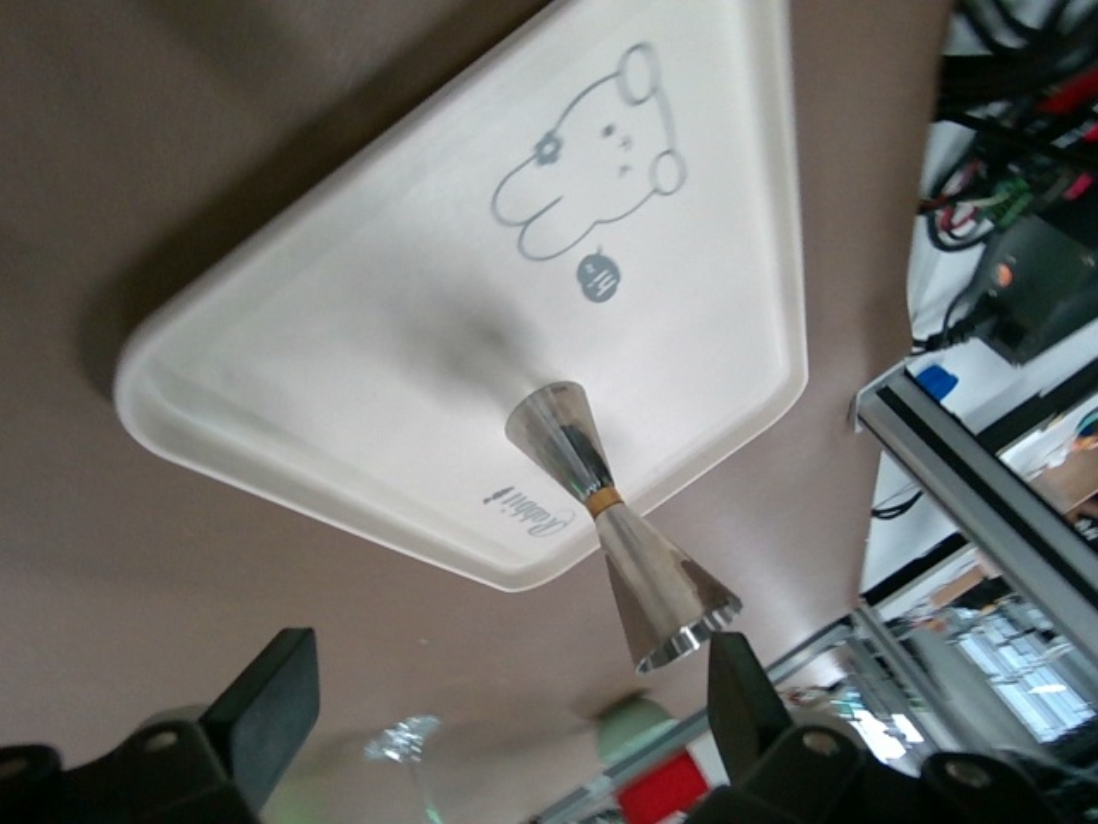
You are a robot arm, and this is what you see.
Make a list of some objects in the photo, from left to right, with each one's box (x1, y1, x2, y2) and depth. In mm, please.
1. white plastic tray: [115, 0, 806, 591], 223 mm
2. clear glass: [364, 714, 444, 824], 579 mm
3. silver metal jigger: [506, 383, 741, 673], 231 mm

